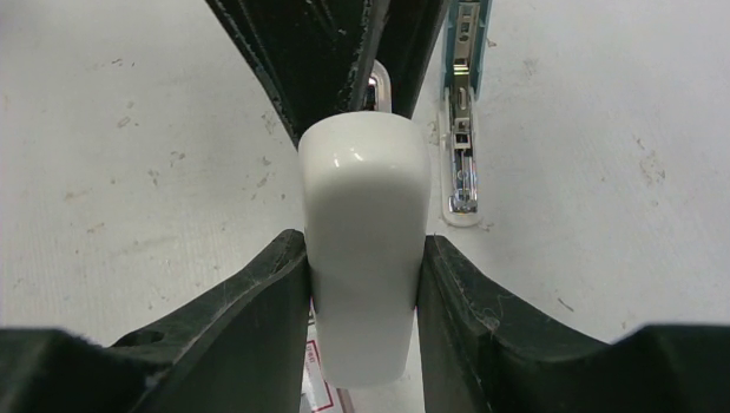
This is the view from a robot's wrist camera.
Input: Tell me the distance from the camera to point column 479, row 279. Use a full sentence.
Output: The camera sees point column 479, row 279 at a depth of 4.2 inches.
Input: Compared with point column 162, row 1, is point column 132, row 249 closer to the camera?
Output: yes
Input: Could you figure out which of point column 377, row 244 and point column 631, row 10 is farther away? Use a full sentence.
Output: Checking point column 377, row 244 against point column 631, row 10, the farther from the camera turns out to be point column 631, row 10.
Input: Please give distance of point column 631, row 10 from point column 479, row 279. Use a full sentence.
Output: As the crow flies, point column 631, row 10 to point column 479, row 279 is 16.3 inches.
Input: Need depth of point column 348, row 348 from the camera. Use a full sentence.
Output: Point column 348, row 348 is at a depth of 5.6 inches.
Input: distance from camera to point column 64, row 289? Use a full sentence.
Output: The camera sees point column 64, row 289 at a depth of 15.0 inches.
